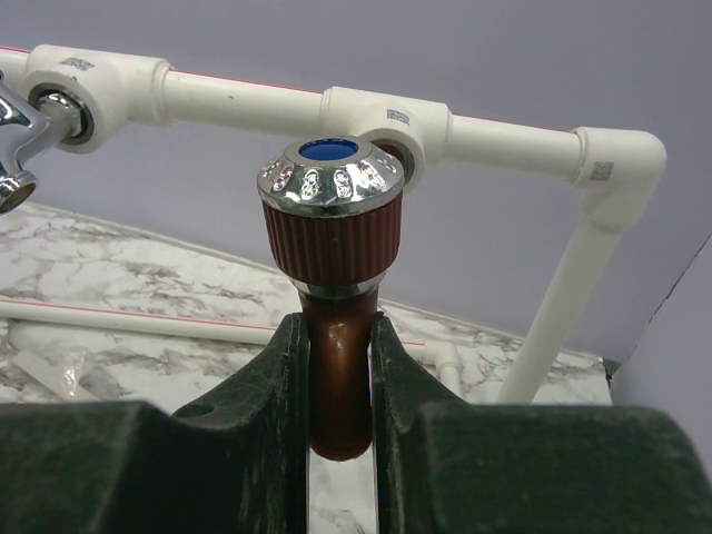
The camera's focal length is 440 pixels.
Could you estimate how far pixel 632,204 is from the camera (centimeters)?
23.5 centimetres
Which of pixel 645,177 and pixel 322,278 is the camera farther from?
pixel 645,177
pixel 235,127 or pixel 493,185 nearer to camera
pixel 235,127
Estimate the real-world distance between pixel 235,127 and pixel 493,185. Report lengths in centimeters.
42.8 centimetres
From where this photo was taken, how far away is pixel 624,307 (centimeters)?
62.7 centimetres
